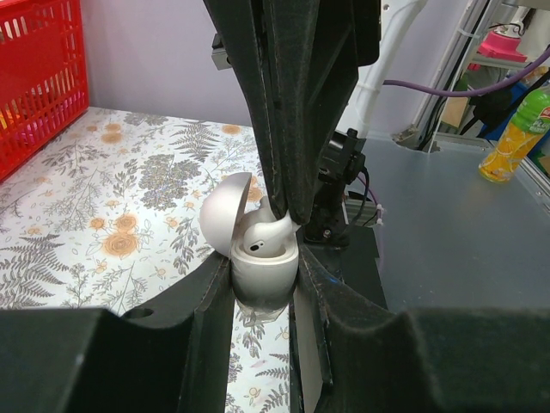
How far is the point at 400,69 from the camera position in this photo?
701 mm

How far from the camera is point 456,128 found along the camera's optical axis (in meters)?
0.84

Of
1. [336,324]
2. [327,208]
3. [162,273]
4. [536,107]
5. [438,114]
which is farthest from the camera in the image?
[438,114]

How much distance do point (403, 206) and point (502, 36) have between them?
1.04 metres

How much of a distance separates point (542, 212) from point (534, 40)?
93.0 cm

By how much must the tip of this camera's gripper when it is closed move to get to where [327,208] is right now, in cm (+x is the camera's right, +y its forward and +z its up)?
(9.9, 40.3, 2.0)

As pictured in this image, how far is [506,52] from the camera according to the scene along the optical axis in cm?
122.0

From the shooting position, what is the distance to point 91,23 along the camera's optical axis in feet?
2.15

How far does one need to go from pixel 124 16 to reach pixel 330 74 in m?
0.67

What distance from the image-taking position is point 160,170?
595 mm

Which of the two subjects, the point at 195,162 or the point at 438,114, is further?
the point at 438,114

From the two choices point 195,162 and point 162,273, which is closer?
point 162,273

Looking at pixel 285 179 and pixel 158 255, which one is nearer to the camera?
pixel 285 179

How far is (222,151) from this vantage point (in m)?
0.67

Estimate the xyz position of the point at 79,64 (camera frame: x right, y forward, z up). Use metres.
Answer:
(-0.359, 0.634, 0.277)

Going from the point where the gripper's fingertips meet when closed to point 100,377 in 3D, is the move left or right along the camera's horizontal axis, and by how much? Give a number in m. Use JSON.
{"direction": "left", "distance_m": 0.017}

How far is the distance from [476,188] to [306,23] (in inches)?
28.29

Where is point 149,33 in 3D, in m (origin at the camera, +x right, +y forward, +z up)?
(-0.236, 0.667, 0.351)

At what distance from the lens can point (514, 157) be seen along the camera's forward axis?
2.178 ft

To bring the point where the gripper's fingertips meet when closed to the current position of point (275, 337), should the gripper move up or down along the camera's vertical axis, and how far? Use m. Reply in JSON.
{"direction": "down", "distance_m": 0.131}

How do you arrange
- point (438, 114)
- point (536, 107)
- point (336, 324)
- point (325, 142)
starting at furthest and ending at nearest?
point (438, 114) → point (536, 107) → point (325, 142) → point (336, 324)

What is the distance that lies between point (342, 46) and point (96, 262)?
1.358 feet

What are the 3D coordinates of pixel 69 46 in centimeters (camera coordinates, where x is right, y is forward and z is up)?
(-35.2, 58.8, 28.9)

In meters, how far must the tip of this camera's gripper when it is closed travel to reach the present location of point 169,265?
0.33

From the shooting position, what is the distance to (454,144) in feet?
2.67

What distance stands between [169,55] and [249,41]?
2.216ft

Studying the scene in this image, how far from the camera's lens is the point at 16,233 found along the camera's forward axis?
45.4 centimetres
